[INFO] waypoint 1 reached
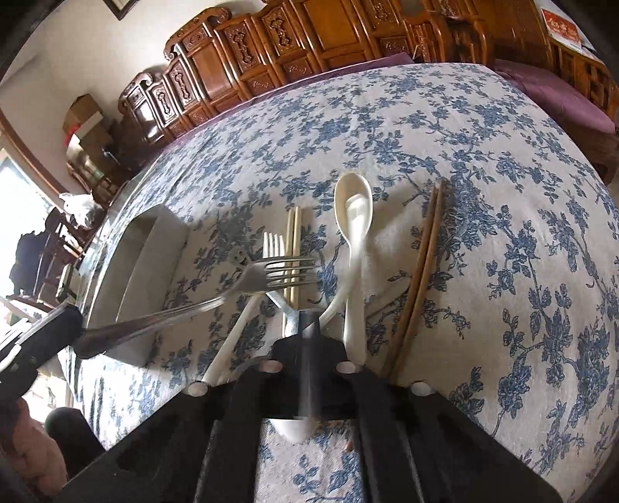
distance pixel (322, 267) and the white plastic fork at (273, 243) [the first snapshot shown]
Pixel (322, 267) and the white plastic fork at (273, 243) sit about 0.054 metres from each other.
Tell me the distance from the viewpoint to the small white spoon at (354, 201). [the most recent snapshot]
Along the camera's viewing axis, the small white spoon at (354, 201) is 0.190 metres out.
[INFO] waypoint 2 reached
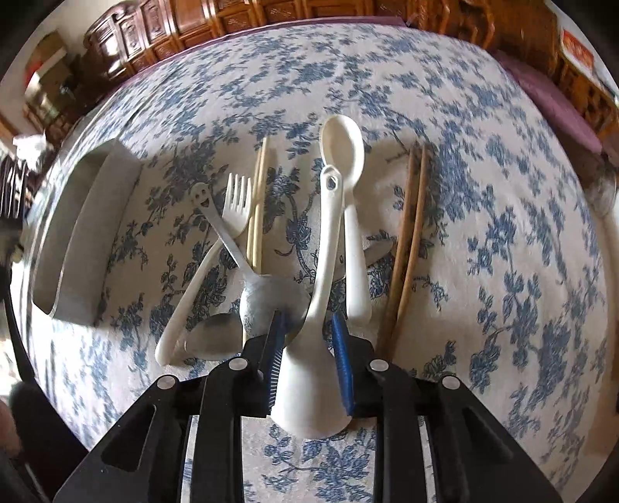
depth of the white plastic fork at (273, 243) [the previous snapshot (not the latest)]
The camera is separated from the white plastic fork at (273, 243) by 0.213 metres.
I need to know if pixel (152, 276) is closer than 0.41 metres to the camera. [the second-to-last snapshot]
Yes
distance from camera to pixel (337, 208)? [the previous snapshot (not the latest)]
The distance between the lens and pixel (337, 208) is 0.194 metres.
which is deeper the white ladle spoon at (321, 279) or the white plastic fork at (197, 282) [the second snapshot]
Between the white ladle spoon at (321, 279) and the white plastic fork at (197, 282), the one lying at greater depth is the white plastic fork.
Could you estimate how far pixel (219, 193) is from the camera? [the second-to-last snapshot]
Looking through the camera, pixel (219, 193) is about 0.319 metres away.
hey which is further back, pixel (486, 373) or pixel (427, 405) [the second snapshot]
In terms of distance to the camera, between pixel (486, 373) and pixel (427, 405) the larger belongs to pixel (486, 373).
